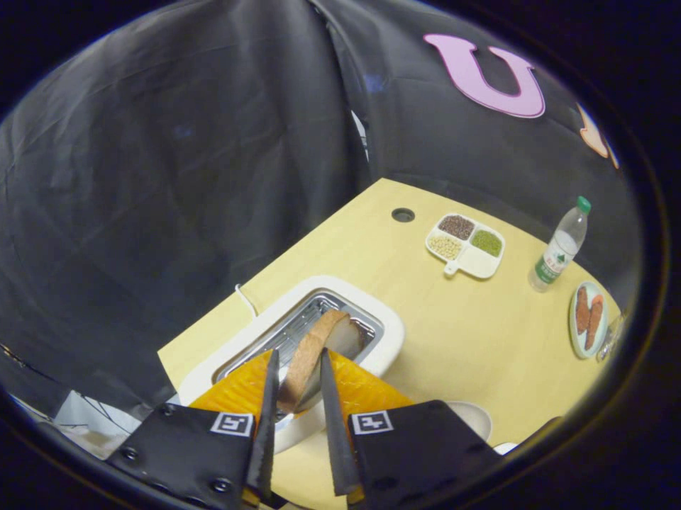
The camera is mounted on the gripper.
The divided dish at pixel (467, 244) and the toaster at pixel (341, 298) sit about 0.337 metres from each other.
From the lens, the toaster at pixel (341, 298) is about 0.193 metres away.
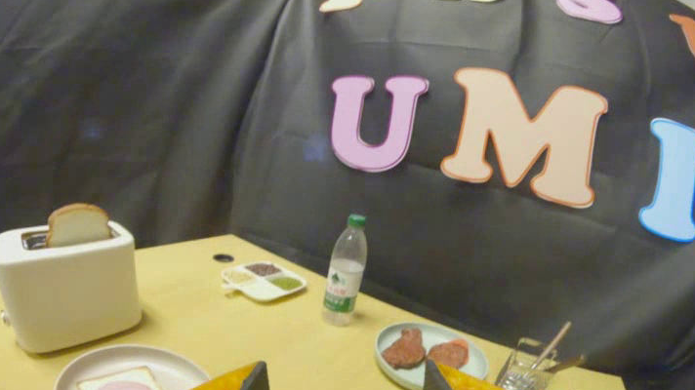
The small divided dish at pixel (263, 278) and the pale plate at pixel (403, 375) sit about 0.388 metres from each other.
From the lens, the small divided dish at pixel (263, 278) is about 0.661 metres away.
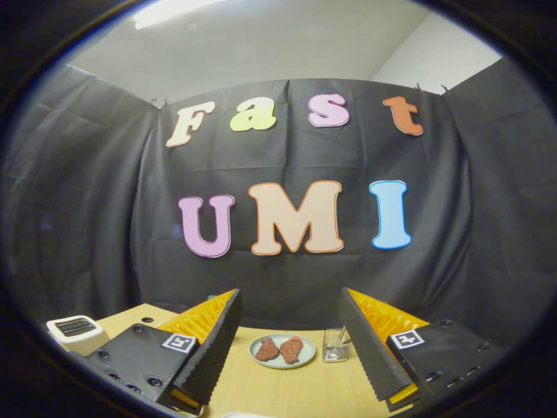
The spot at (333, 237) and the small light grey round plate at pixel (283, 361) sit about 0.528 metres from each other.
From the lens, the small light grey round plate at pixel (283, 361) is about 0.401 metres away.
